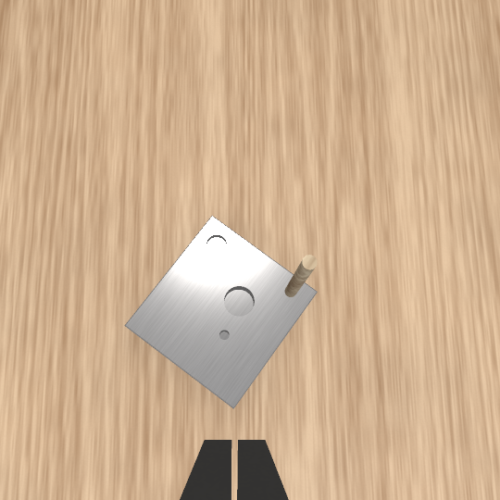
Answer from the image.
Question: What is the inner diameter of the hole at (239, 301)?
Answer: ~1.5 cm

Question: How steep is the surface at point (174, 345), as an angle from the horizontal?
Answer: ~0°

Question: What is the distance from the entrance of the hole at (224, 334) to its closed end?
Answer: ~0.7 cm

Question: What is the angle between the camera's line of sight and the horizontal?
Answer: ~76°

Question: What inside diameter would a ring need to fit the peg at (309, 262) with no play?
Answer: ~0.6 cm

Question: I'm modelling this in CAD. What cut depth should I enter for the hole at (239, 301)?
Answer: ~1.0 cm

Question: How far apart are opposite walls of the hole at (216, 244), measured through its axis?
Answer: ~1.1 cm

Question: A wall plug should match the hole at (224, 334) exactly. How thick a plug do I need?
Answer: ~0.5 cm

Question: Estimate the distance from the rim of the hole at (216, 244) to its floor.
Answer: ~0.5 cm

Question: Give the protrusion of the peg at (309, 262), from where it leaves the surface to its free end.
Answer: ~6.6 cm

